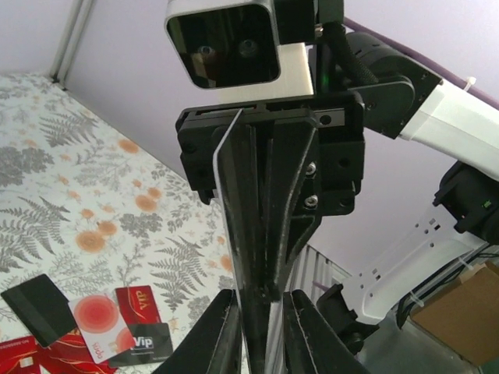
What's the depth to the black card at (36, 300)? It's 0.400 m away.
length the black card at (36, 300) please It's about 0.082 m long.
